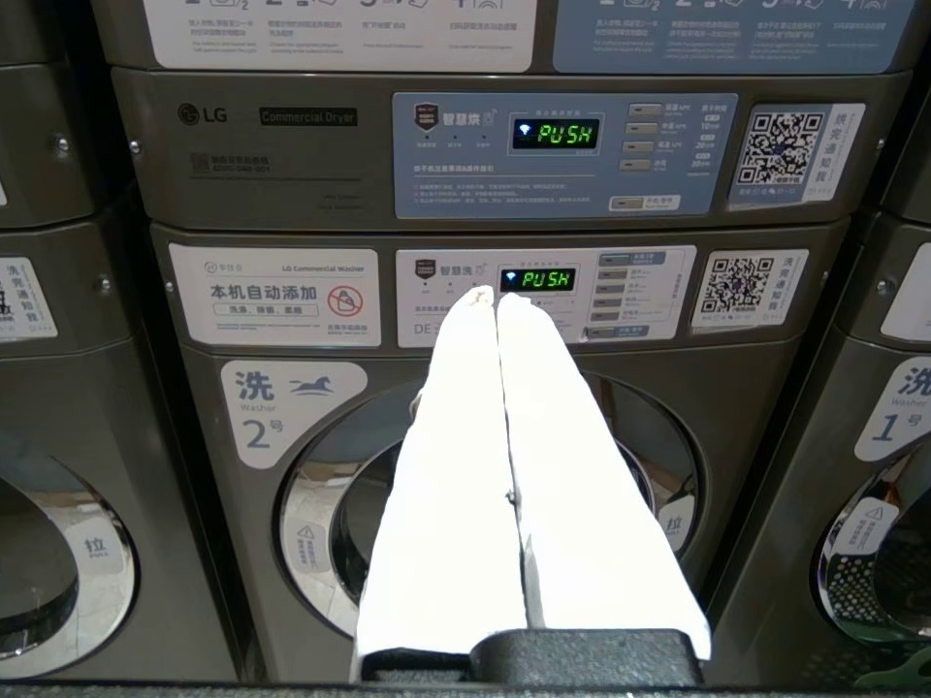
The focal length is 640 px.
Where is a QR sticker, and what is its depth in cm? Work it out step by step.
Pixel: (783, 134)
Edge pixels: (779, 184), (781, 113)
Apparent span = √((781 − 779)² + (184 − 113)²) = 71 px
Actual span ≈ 6.2 cm
Distance from the camera = focal length × actual span ÷ apparent span = 640 × 6.2 ÷ 71 = 55.9 cm
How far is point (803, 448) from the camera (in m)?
0.77
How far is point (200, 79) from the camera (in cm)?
48.6
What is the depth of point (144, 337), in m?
0.66
